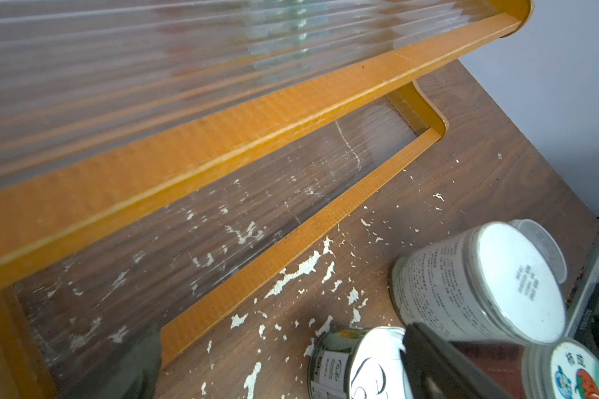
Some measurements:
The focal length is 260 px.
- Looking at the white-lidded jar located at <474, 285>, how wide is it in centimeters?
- 8.5 cm
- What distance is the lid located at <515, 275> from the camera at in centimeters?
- 19.2 cm
